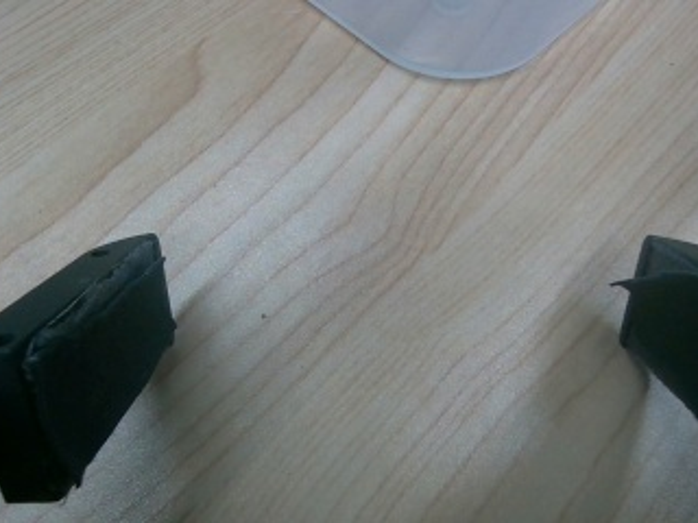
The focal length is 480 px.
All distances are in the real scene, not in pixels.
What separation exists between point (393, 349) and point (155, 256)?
0.05 meters

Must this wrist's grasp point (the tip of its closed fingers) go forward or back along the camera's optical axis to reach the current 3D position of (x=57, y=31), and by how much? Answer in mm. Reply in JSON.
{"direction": "forward", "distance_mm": 20}

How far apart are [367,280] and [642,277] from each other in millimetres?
52

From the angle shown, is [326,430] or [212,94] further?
[212,94]

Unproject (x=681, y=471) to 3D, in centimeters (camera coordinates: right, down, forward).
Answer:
(6.2, 3.9, 8.6)

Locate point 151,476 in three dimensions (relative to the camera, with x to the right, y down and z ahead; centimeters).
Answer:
(-3.6, 4.0, 8.7)

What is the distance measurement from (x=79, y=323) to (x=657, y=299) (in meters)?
0.09

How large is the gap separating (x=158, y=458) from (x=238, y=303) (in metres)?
0.03

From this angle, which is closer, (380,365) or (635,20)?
(380,365)

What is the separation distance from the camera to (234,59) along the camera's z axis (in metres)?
0.13

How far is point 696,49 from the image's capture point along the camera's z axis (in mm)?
126

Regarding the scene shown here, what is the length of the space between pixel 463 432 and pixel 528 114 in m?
0.08

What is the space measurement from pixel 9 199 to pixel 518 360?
0.12m

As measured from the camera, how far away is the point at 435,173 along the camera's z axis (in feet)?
0.37

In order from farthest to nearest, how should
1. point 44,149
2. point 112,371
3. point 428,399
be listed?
point 44,149
point 428,399
point 112,371

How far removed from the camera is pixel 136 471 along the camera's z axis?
3.45 inches

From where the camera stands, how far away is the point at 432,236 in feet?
0.35

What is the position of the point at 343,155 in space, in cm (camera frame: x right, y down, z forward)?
(-0.1, -2.5, 11.4)

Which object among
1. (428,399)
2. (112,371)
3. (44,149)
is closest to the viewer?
(112,371)

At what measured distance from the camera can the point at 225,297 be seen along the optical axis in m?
0.10

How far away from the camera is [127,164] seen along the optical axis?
0.375 ft

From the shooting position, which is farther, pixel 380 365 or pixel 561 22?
pixel 561 22

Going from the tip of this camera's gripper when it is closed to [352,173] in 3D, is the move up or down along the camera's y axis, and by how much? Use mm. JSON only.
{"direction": "up", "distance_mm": 23}

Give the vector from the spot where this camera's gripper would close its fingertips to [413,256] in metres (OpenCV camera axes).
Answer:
(0.002, -0.003, -0.008)

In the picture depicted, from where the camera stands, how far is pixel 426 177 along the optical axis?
111mm

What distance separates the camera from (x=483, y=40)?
0.13 metres

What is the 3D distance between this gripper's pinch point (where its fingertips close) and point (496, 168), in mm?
33
